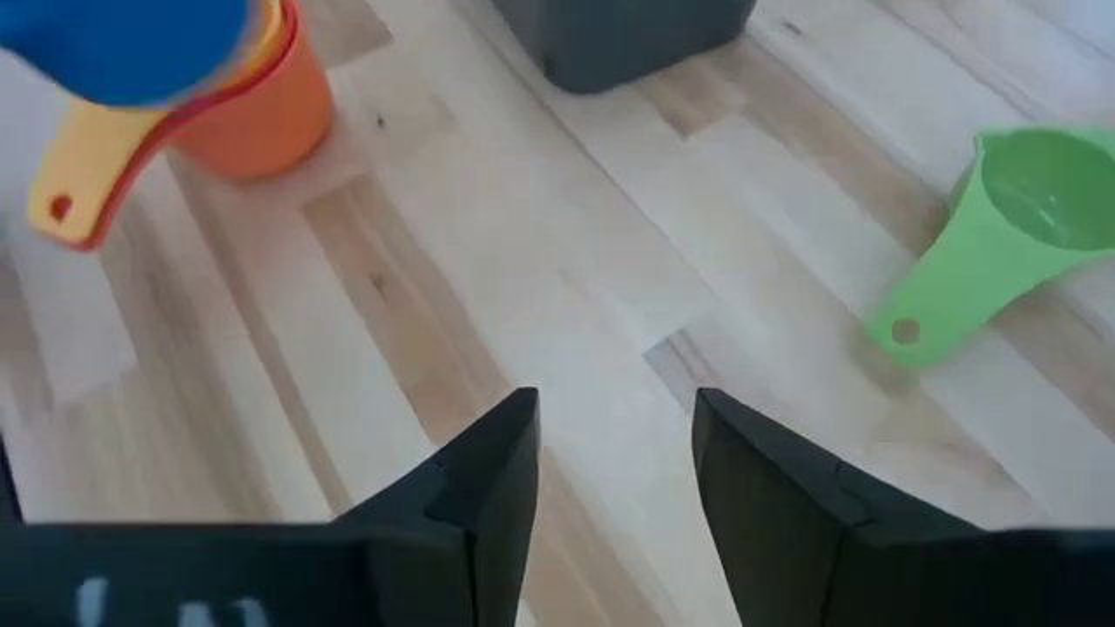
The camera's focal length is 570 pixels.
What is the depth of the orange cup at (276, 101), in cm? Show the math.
True size ≈ 7.0 cm
Edge pixels: (218, 173), (314, 56)
Size in the image = √((314 - 218)² + (173 - 56)²) = 151 px
Depth = focal length · true size / size in the image = 570 · 7.0 / 151 = 26.4 cm
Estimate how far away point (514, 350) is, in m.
0.24
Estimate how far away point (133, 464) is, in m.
0.21
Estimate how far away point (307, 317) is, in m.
0.24
